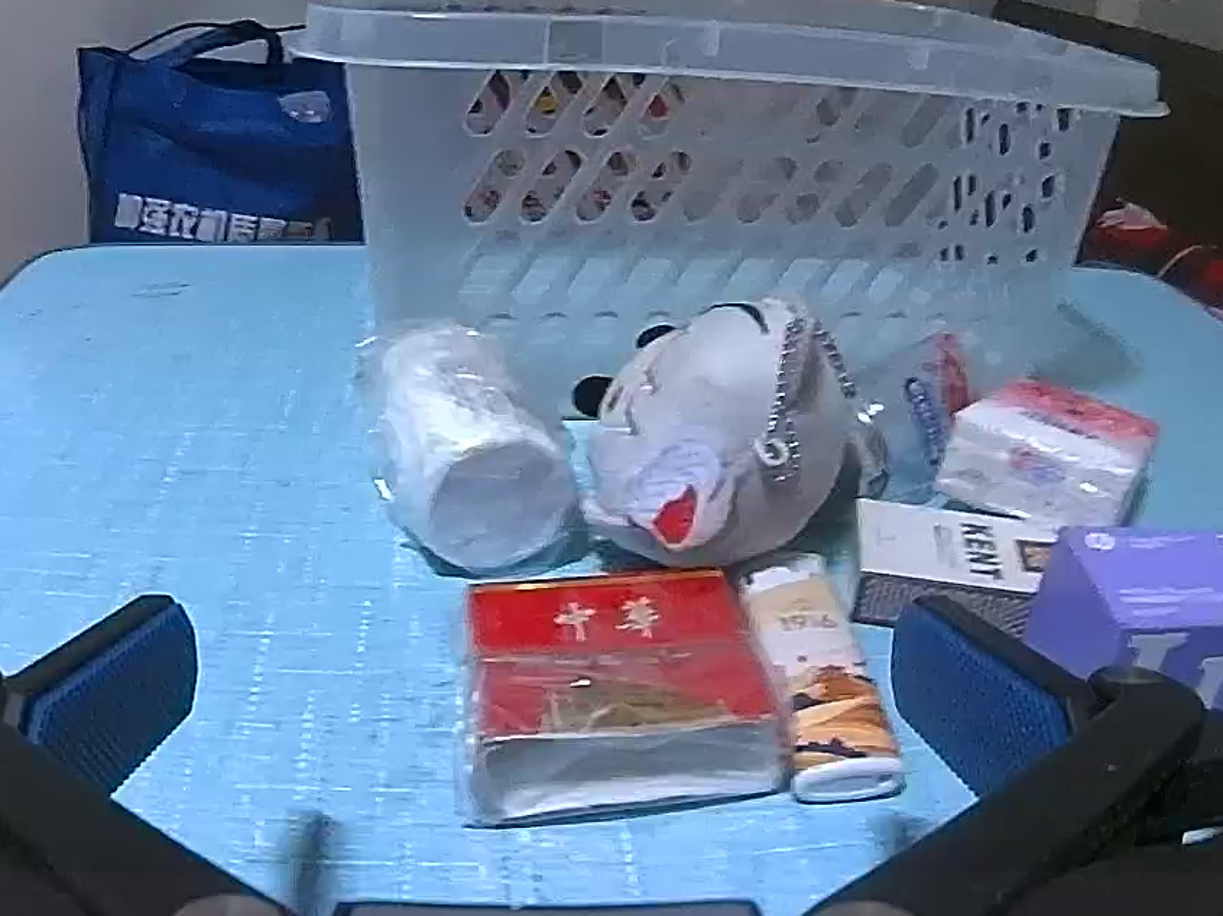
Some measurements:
Input: If the tissue pack near 1047,448 were pushed directly toward the centre of the photo, which way would it move in the image, left or right?
Output: left
Input: With zero at the image's left edge, would a horizontal ruler reading at the white wrapped roll exceed one at the lighter?
Output: no
Input: Were the photo reflected across its vertical midline, where would the lighter end up, right or left?
Output: left
Input: If I want a cropped picture showing the grey plush toy without the tissue pack near 1047,448, should I cut from the left or right side?
Output: right
